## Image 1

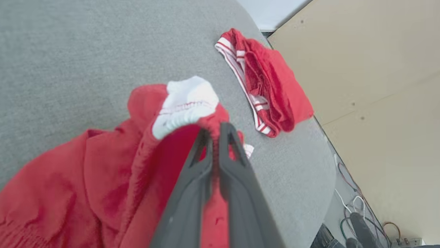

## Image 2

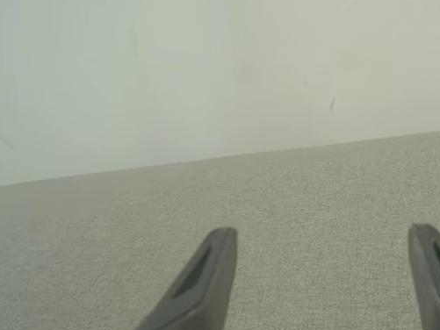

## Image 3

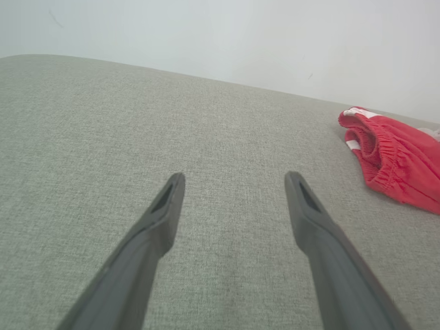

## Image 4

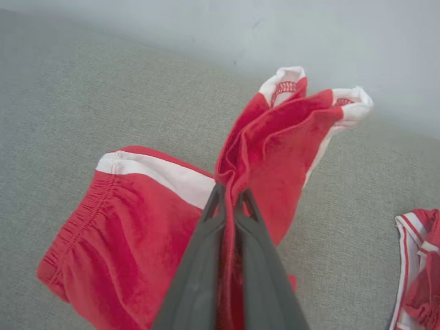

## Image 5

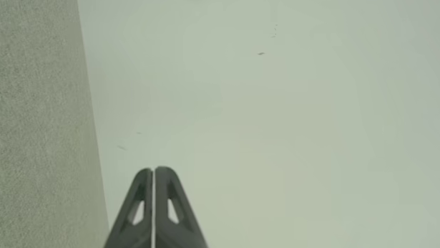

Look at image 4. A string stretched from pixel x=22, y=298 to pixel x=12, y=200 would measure ten centimetres.
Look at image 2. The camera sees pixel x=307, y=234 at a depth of thirty-one centimetres.
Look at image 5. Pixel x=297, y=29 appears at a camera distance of sixty-one centimetres.
